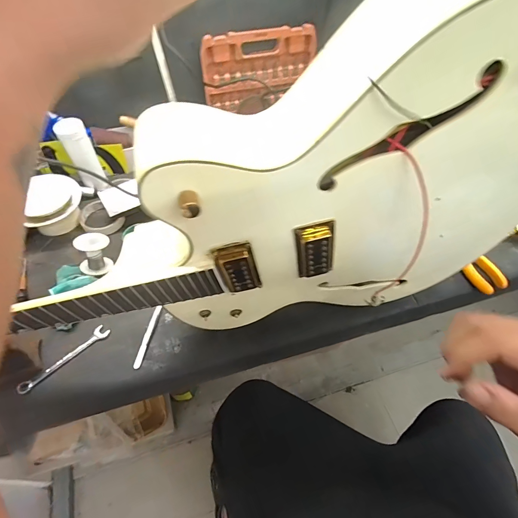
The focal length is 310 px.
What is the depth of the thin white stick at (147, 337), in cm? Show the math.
Opposite edges: (160, 305), (135, 370)
Physical size across the line of sight ≈ 11.2 cm
Size in pixels = sqrt((160 - 135)^2 + (370 - 305)^2) = 70 px
Distance = focal length * physical size / size in pixels = 310 * 11.2 / 70 = 49.6 cm
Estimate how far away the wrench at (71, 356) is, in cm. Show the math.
Opposite edges: (17, 391), (107, 329)
Physical size across the line of sight ≈ 16.8 cm
Size in pixels = sqrt((107 - 17)^2 + (391 - 329)^2) = 109 px
Distance = focal length * physical size / size in pixels = 310 * 16.8 / 109 = 47.8 cm
